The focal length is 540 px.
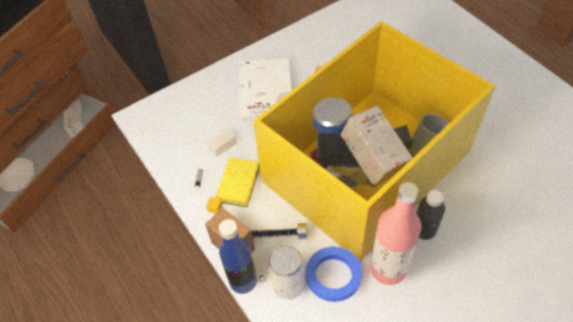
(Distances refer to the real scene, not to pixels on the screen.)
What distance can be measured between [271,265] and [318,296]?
0.148m

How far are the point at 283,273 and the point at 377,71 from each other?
0.603 m

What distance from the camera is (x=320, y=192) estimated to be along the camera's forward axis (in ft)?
3.520

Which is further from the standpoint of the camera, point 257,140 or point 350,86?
point 350,86

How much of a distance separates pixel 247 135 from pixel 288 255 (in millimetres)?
426

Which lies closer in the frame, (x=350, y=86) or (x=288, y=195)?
(x=288, y=195)

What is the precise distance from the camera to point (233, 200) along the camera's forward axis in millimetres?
1220

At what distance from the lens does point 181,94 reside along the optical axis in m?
1.452

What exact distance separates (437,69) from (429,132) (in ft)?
0.454

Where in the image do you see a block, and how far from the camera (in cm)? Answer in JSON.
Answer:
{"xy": [222, 142], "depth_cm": 131.3}

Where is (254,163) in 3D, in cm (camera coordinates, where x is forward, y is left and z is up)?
(127.4, 7.6, -0.6)

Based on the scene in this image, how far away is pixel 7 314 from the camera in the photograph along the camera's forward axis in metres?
1.816

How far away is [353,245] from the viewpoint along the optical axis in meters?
1.113

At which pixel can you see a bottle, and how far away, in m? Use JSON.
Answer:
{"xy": [236, 258], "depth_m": 0.991}

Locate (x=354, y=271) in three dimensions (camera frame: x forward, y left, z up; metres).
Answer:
(1.104, -0.140, -0.226)

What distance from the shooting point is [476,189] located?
1235mm

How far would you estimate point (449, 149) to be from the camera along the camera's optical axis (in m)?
1.150

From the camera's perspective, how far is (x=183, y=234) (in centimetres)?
196.7
